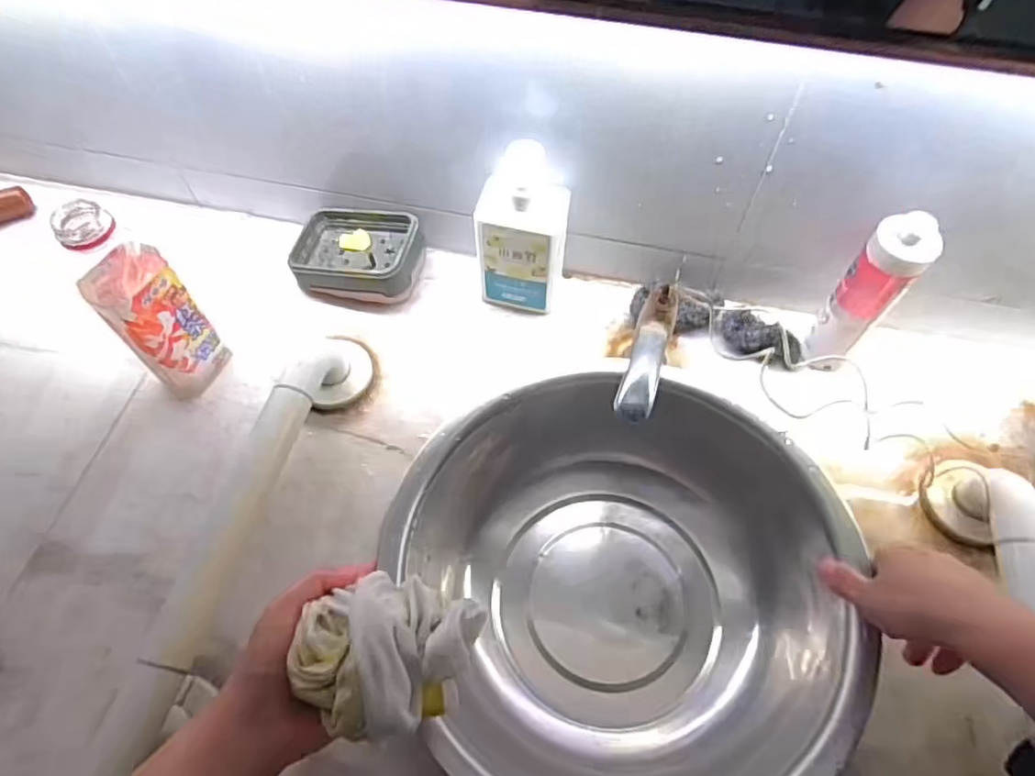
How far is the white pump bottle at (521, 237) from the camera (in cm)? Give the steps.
Edges: (530, 139), (509, 309)
Real span ≈ 16.5 cm
Span in pixels = √((530 - 509)² + (309 - 139)²) = 171 px
Focal length ≈ 610 px
Depth = focal length · real span / span in pixels = 610 · 16.5 / 171 = 58.9 cm
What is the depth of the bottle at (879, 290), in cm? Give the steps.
Edges: (935, 217), (804, 357)
Real span ≈ 17.2 cm
Span in pixels = √((935 - 804)² + (357 - 217)²) = 192 px
Depth = focal length · real span / span in pixels = 610 · 17.2 / 192 = 54.6 cm
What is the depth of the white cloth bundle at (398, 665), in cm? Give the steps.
Edges: (287, 654), (470, 654)
Real span ≈ 10.4 cm
Span in pixels = 470 - 287 = 183 px
Depth = focal length · real span / span in pixels = 610 · 10.4 / 183 = 34.7 cm
